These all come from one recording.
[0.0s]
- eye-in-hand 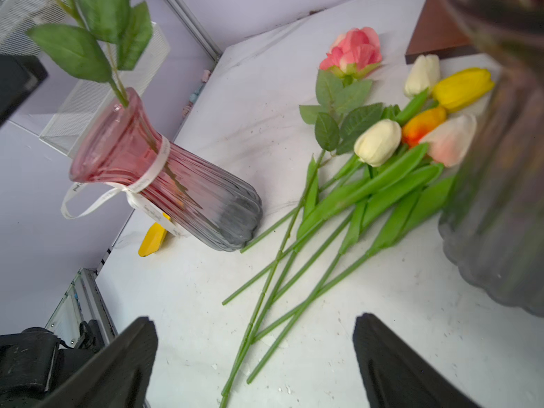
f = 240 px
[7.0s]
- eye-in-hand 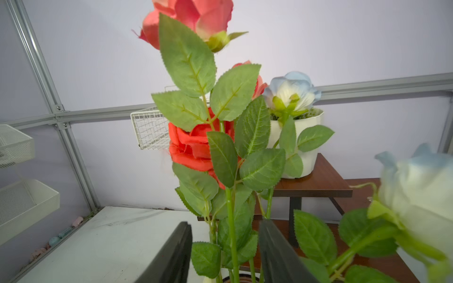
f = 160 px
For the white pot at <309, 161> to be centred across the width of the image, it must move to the left.
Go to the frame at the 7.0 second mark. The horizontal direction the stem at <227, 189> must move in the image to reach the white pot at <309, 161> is right.
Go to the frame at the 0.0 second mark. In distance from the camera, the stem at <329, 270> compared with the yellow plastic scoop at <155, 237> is closer.
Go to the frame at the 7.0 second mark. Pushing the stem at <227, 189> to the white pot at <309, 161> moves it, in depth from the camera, farther
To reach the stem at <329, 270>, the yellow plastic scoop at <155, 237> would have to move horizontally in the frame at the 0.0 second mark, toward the right.
